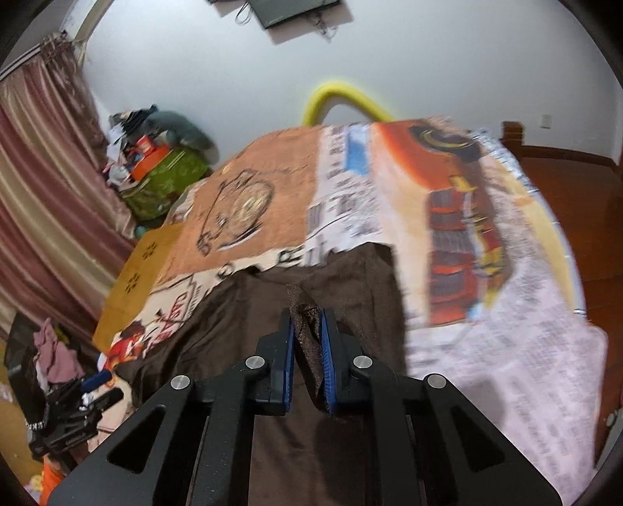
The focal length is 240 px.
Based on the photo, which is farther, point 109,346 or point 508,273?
point 109,346

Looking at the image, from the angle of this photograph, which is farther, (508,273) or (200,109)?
(200,109)

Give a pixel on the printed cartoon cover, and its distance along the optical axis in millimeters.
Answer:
[505, 311], 144 millimeters

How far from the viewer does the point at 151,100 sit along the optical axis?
3.755 ft

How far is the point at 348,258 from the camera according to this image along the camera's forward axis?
0.230 meters

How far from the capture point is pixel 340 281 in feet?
0.718

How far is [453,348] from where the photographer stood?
15.4 cm

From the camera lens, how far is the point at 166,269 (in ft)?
1.777

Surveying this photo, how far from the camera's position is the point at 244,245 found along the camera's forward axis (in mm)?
434

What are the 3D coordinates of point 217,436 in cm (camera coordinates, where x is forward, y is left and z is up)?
(4.5, 2.1, -4.4)

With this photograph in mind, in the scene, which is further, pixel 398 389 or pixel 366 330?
pixel 366 330

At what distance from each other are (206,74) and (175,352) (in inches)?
57.51

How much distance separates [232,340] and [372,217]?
21.2 cm

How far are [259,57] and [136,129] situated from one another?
87.9cm

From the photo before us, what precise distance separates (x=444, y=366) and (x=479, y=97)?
1.352m

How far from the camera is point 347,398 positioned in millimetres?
64

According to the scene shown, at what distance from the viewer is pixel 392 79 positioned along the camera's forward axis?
881mm

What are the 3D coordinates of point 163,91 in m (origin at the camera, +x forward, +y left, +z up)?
(1.094, 0.929, 1.097)
